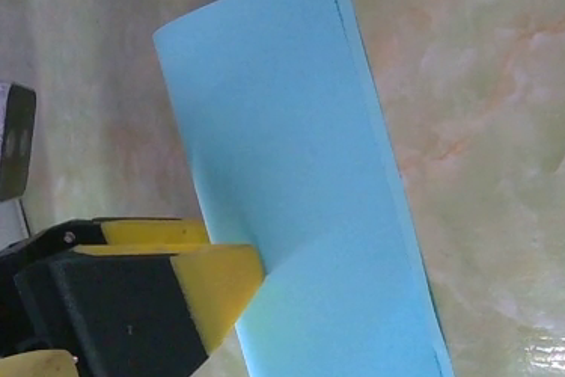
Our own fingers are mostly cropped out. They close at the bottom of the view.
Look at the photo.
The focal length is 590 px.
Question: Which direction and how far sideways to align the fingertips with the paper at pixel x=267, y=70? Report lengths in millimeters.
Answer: Left: 38mm

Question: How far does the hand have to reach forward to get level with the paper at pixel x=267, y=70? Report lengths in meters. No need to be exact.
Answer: 0.15m

